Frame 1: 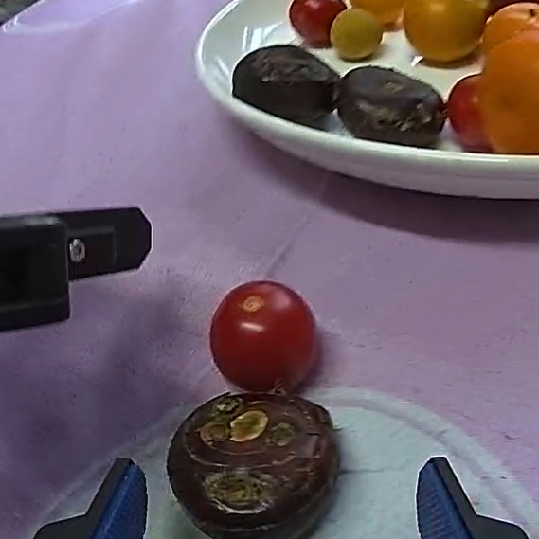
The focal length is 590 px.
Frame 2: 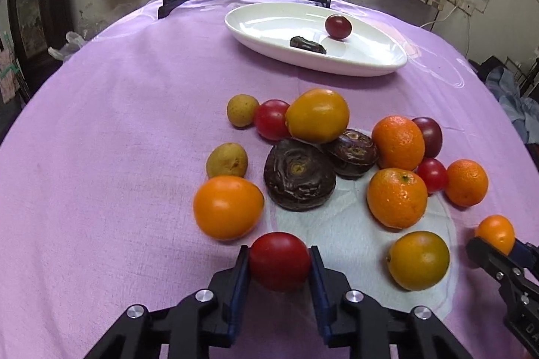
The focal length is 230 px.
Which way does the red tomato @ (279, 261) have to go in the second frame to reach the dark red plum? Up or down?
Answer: up
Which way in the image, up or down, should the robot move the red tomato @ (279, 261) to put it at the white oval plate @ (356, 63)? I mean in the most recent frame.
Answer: up
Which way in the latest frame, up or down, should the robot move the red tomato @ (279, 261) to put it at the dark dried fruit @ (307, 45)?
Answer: up
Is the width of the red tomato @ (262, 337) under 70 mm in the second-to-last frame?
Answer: yes
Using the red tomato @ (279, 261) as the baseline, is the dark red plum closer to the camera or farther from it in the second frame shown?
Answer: farther
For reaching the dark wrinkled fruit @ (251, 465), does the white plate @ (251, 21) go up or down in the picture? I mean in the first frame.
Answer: down
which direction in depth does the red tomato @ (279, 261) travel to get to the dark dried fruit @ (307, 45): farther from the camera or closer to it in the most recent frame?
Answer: farther
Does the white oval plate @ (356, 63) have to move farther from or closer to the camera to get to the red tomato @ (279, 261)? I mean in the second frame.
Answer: closer
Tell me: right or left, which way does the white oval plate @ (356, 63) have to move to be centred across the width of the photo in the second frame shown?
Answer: left
